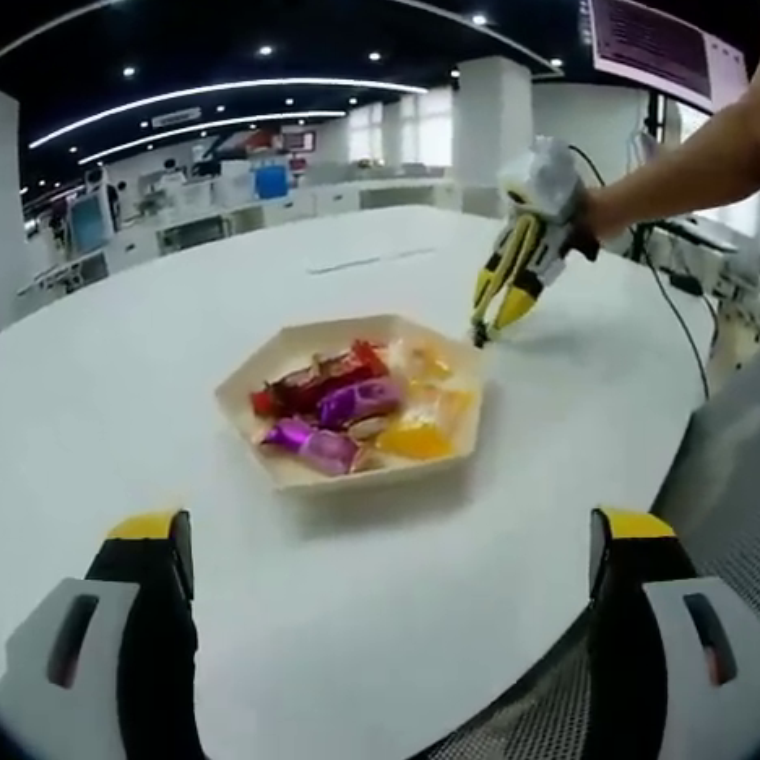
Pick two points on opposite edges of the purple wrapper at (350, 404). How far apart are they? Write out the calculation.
True span ≈ 6.0 cm
Edge pixels: (320, 414), (398, 390)
Span in pixels = √((398 - 320)² + (414 - 390)²) = 82 px
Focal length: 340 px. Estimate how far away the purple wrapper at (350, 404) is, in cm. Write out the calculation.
Distance from the camera = focal length × true span / span in pixels = 340 × 6.0 / 82 = 24.9 cm
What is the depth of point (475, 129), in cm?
356.7
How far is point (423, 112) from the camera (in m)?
4.50
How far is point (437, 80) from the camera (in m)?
4.05
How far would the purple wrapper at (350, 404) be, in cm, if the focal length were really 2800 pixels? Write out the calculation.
Distance from the camera = focal length × true span / span in pixels = 2800 × 6.0 / 82 = 204.9 cm
